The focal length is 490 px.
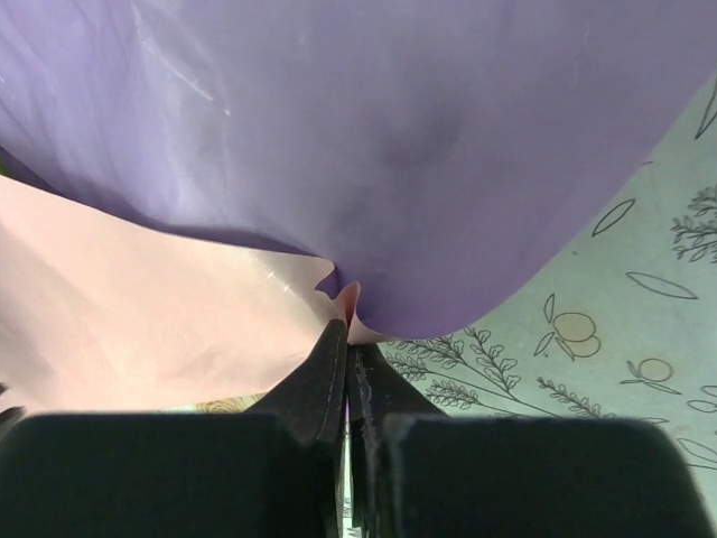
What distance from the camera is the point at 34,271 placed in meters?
0.211

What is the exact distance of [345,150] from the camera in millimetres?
125

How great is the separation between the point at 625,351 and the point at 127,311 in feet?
0.585

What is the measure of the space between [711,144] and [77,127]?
0.586 ft

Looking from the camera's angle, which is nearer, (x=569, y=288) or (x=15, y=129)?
(x=569, y=288)

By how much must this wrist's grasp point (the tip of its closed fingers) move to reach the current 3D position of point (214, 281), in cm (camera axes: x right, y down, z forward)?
(-4.6, -1.6, 1.6)

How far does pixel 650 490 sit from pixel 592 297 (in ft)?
0.299

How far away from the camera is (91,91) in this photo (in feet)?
0.500

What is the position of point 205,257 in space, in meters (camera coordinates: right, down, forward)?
(-0.051, -0.004, 0.161)

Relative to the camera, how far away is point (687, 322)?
0.348 feet

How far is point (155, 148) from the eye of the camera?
0.150 meters

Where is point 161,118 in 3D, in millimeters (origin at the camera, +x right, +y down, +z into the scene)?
(-59, -45, 143)

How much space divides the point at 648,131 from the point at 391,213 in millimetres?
59

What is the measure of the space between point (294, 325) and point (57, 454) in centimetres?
12.7

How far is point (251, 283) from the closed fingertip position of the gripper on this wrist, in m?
0.036

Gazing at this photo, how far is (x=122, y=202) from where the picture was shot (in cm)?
16.9

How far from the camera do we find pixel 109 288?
194 mm

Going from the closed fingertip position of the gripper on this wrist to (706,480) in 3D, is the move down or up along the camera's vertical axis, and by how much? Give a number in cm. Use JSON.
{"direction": "down", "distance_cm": 3.4}

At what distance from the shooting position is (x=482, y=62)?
3.95 inches

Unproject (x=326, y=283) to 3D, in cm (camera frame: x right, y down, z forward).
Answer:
(-1.0, 0.4, 14.5)

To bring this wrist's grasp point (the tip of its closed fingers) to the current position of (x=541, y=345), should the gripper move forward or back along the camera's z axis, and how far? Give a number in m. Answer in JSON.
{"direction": "back", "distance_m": 0.023}

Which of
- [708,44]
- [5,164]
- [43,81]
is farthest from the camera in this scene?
[5,164]

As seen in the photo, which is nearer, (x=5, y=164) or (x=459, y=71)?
(x=459, y=71)

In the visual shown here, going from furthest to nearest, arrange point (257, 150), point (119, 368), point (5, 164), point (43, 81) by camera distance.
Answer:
1. point (119, 368)
2. point (5, 164)
3. point (43, 81)
4. point (257, 150)

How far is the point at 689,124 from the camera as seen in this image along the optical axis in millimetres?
90

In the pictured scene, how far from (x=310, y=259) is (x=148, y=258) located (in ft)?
0.230

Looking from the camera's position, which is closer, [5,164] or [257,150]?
[257,150]
